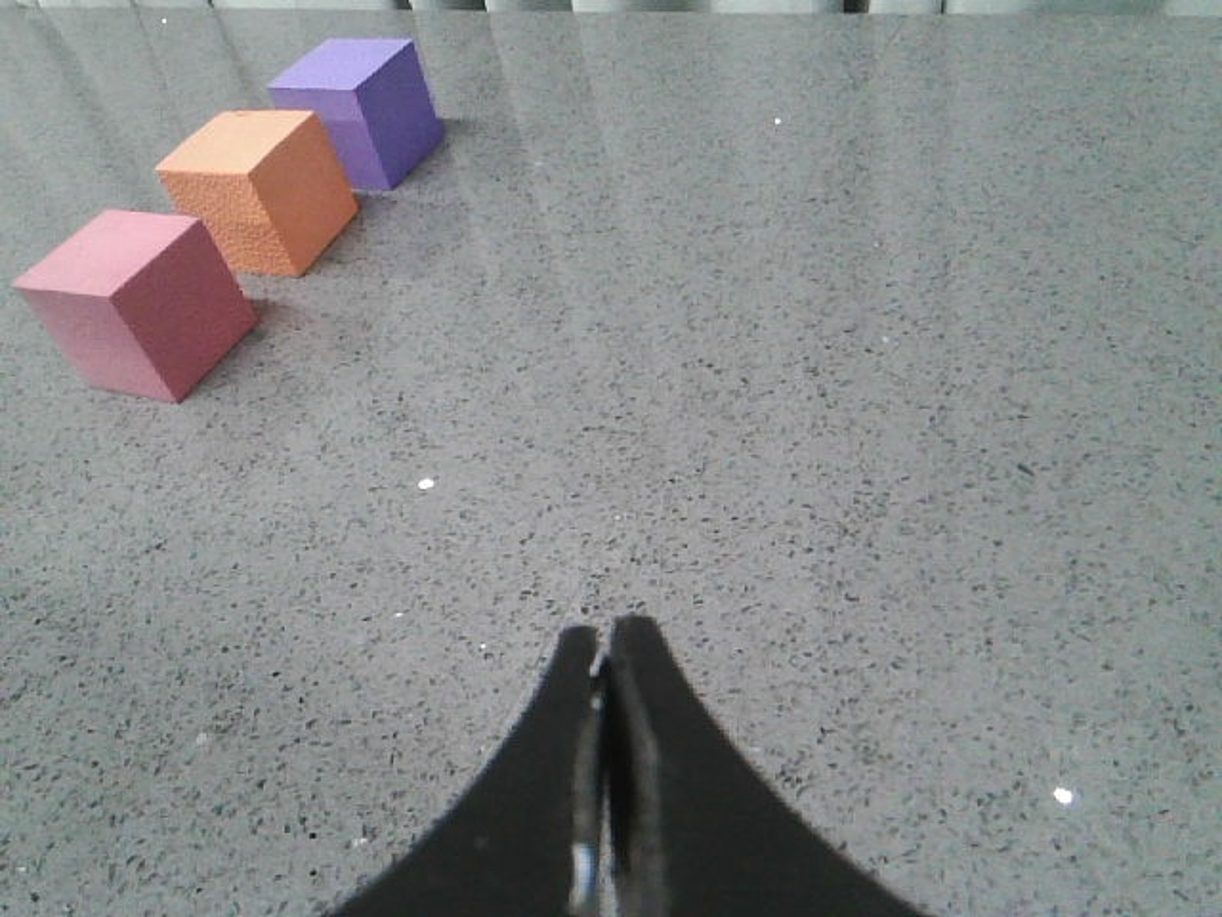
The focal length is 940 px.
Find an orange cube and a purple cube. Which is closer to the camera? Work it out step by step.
Orange cube: pixel (260, 176), depth ≈ 44.9 cm
Purple cube: pixel (363, 85), depth ≈ 49.7 cm
Comparison: 44.9 < 49.7
Closer to the camera: orange cube
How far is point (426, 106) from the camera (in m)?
0.545
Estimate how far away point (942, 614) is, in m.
0.282
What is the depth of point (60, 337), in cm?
41.9
